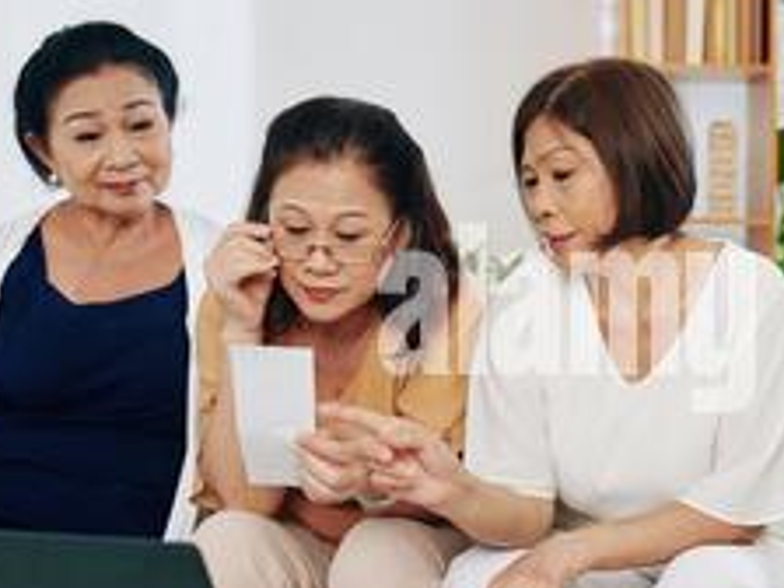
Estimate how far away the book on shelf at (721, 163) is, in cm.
387.5
